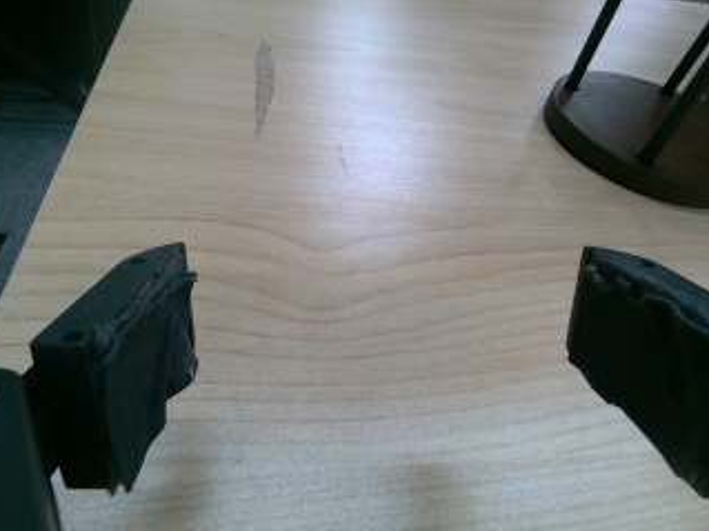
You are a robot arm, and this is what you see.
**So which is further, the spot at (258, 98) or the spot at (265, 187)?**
the spot at (258, 98)

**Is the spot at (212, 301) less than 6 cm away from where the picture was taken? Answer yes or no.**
no

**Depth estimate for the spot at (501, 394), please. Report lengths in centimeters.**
Its depth is about 13.9 cm.

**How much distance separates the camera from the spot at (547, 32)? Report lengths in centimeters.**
It's 35.3 cm away.

